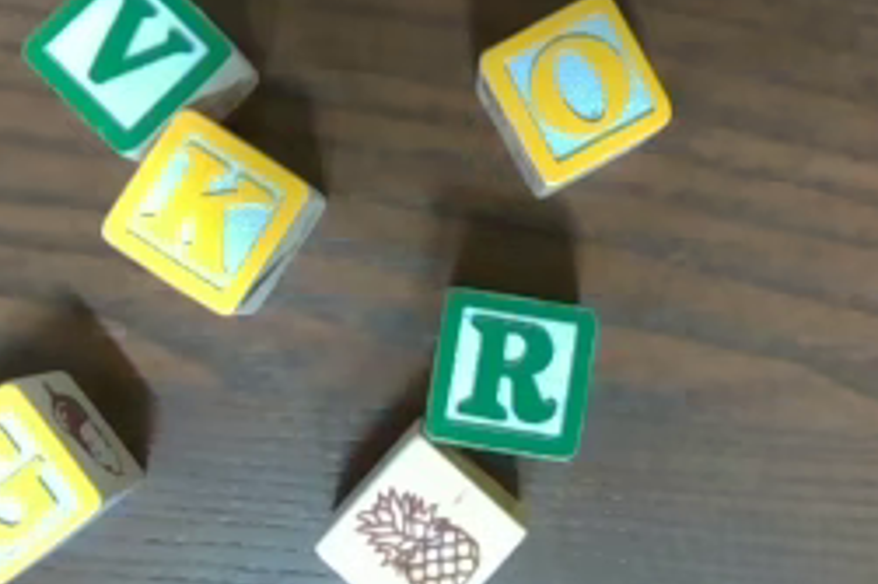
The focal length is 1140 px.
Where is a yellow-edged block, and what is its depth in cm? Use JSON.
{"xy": [218, 211], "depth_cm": 21.8}
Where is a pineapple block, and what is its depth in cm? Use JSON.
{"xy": [428, 529], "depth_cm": 21.9}
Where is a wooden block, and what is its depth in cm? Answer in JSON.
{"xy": [8, 480], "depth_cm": 21.4}
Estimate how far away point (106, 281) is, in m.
0.25
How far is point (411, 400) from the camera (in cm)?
25.0
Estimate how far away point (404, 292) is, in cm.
25.0
